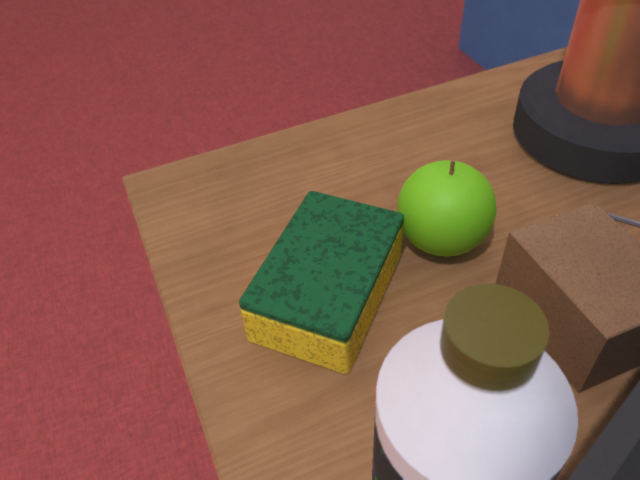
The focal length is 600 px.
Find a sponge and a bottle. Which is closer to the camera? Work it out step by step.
Sponge: at (323, 280), depth ≈ 32.7 cm
Bottle: at (474, 395), depth ≈ 17.8 cm
Comparison: 17.8 < 32.7
Closer to the camera: bottle
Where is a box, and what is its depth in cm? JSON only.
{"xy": [581, 290], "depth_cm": 29.7}
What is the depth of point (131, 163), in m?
1.687
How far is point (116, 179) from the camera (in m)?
1.640
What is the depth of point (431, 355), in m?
0.192
